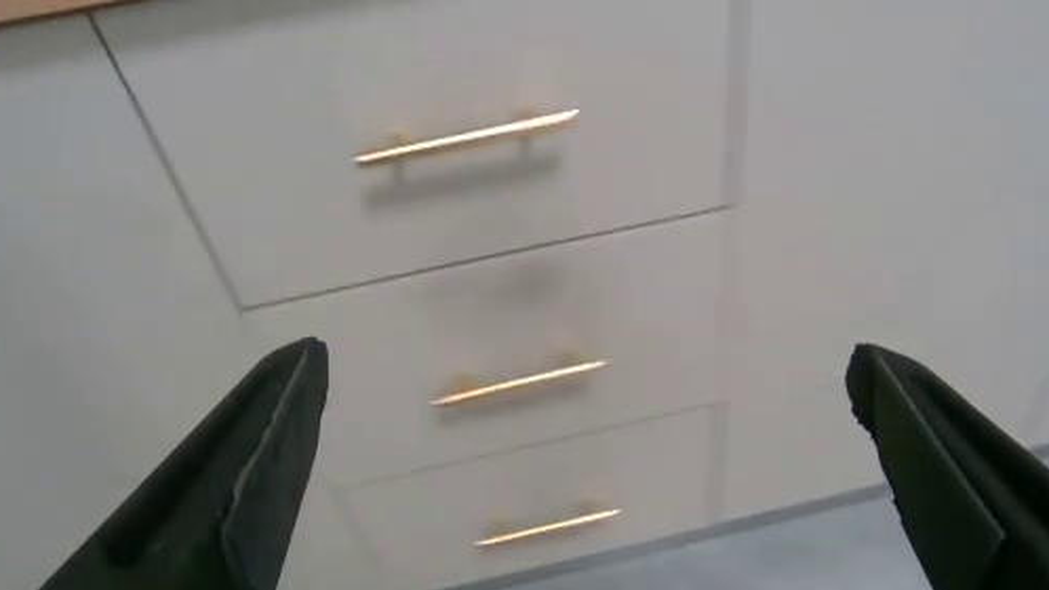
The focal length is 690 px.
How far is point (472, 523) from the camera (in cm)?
77.7
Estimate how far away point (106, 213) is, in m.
0.473
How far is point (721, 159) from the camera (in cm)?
55.3
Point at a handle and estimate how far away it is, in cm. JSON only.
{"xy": [557, 119], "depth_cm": 49.1}
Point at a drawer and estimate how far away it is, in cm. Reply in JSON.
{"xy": [281, 85], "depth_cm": 44.4}
